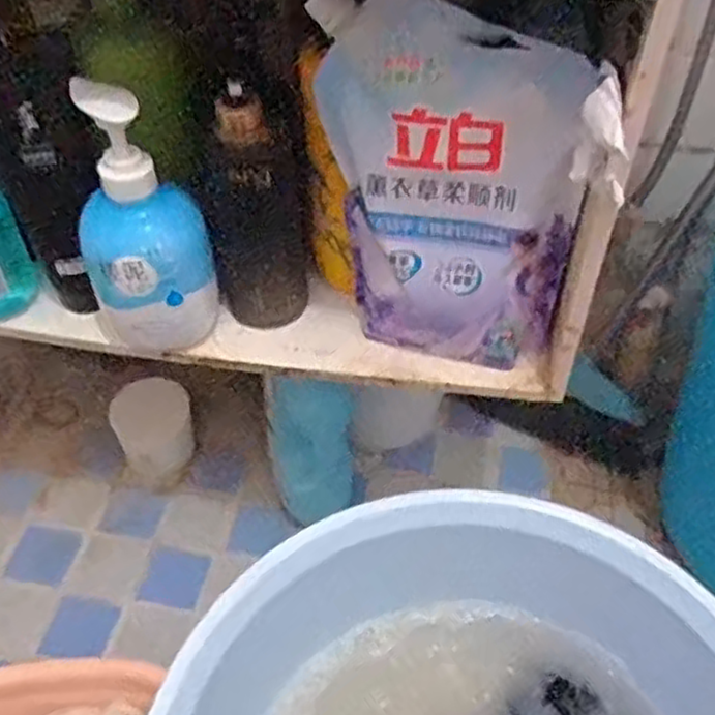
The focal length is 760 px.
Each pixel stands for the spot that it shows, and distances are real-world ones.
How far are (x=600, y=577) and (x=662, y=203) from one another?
1.760 feet

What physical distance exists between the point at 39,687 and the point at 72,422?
0.401 metres

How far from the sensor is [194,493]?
3.007 ft

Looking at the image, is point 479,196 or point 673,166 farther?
point 673,166

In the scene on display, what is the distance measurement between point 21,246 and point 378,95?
317 mm

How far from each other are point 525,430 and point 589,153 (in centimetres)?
61.4

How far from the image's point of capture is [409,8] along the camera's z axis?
46.6cm

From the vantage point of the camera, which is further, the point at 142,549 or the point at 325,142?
the point at 142,549

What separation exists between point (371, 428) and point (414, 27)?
1.852 feet

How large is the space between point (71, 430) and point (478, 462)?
525 mm

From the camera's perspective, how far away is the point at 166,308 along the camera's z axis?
1.866 ft

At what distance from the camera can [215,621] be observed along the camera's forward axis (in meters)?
0.487

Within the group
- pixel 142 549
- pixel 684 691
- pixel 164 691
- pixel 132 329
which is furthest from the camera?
pixel 142 549

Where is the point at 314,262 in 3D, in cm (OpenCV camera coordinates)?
(-3.5, -7.7, 63.8)

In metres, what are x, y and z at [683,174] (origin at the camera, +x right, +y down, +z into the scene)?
(0.376, -0.211, 0.878)

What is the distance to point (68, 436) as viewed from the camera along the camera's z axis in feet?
3.269

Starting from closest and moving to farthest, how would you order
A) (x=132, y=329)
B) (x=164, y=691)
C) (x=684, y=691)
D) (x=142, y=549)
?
(x=164, y=691) → (x=684, y=691) → (x=132, y=329) → (x=142, y=549)

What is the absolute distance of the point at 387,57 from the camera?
1.598ft

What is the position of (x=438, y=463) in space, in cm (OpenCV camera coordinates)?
(10.5, 13.7, 98.0)

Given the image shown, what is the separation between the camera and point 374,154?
0.518 m

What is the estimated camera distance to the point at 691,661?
0.497 metres

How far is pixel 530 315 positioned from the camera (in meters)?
0.570
